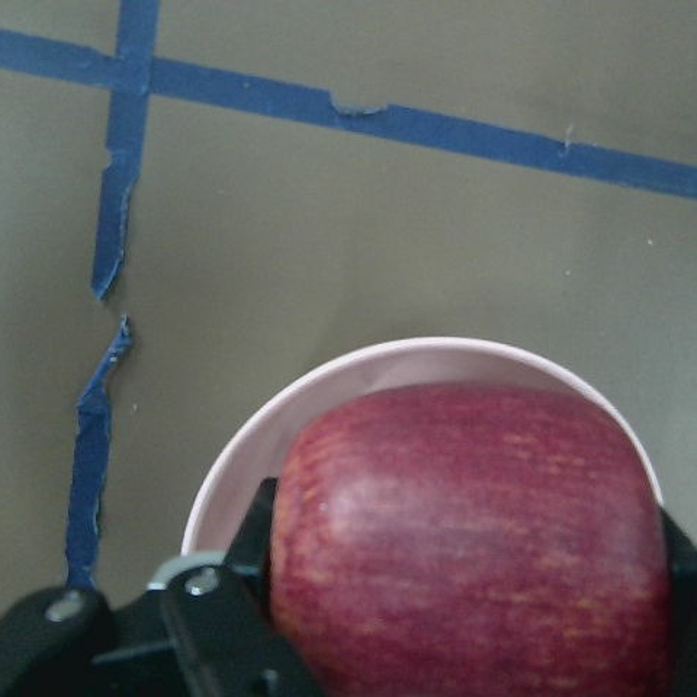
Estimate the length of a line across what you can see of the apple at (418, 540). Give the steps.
Real size ≈ 6.8 cm
Endpoints: (272, 540), (662, 540)
Apparent size = 662 − 272 = 390 px
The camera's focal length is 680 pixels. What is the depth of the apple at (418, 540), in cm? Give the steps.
Depth = focal length × real size ÷ apparent size = 680 × 6.8 ÷ 390 = 11.9 cm
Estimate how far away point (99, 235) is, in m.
0.19
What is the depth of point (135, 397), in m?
0.20
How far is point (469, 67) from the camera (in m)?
0.20
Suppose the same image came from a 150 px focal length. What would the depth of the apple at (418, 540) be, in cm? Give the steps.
Depth = focal length × real size ÷ apparent size = 150 × 6.8 ÷ 390 = 2.6 cm
